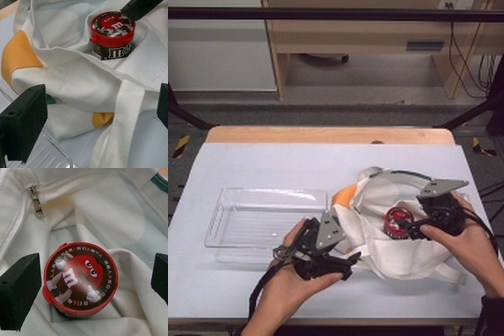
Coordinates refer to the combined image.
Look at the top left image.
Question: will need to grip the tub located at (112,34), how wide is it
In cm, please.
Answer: ~6 centimetres.

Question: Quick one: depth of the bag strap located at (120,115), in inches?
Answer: ~5 inches.

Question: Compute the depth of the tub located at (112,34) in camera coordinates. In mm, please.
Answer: ~201 millimetres.

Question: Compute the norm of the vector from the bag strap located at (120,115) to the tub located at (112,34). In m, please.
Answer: ~0.11 metres.

